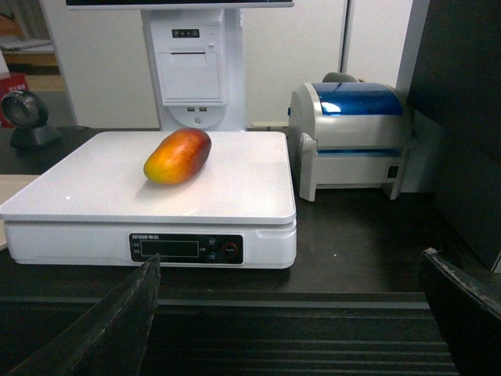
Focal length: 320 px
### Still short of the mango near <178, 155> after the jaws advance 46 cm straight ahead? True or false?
False.

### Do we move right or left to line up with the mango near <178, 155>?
Left.

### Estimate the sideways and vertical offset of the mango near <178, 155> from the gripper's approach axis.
10.9 cm left; 8.2 cm down.

